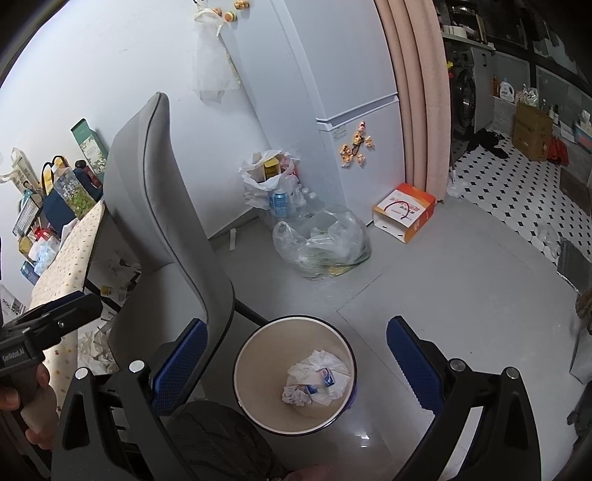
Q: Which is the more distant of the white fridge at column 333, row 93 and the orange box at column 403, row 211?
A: The orange box.
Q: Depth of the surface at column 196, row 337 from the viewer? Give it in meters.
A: Approx. 0.095 m.
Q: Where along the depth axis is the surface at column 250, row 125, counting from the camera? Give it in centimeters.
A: Approx. 104.1 cm.
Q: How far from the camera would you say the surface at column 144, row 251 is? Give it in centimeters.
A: Approx. 62.8 cm.
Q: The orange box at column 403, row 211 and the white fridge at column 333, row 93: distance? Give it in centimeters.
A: Approx. 60.1 cm.
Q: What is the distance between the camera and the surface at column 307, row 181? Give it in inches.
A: Approx. 41.6 in.
